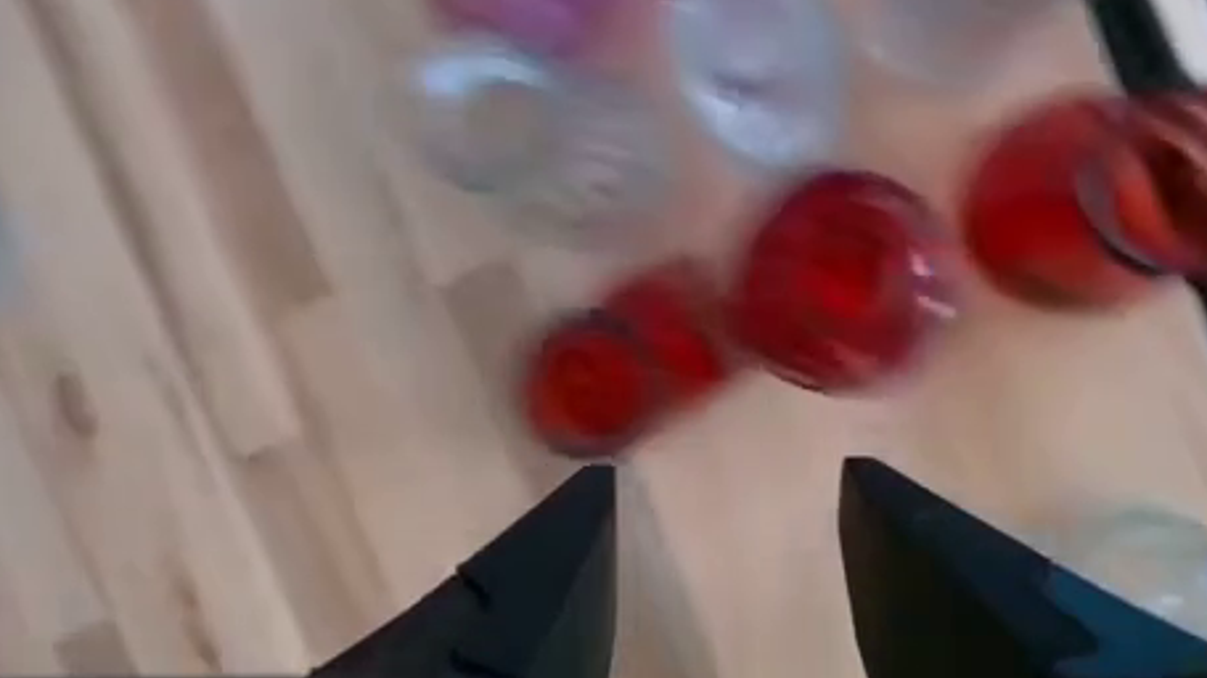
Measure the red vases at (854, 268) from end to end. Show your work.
Physical size ≈ 4.9 cm
Endpoints: (776, 374), (911, 194)
Apparent size = √((911 - 776)² + (374 - 194)²) = 225 px
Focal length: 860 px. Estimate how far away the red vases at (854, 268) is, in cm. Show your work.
Depth = focal length · physical size / apparent size = 860 · 4.9 / 225 = 18.7 cm
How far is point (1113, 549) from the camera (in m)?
0.290
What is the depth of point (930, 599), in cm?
7.7
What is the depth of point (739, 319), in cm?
20.2
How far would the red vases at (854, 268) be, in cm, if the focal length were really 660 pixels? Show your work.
Depth = focal length · physical size / apparent size = 660 · 4.9 / 225 = 14.4 cm
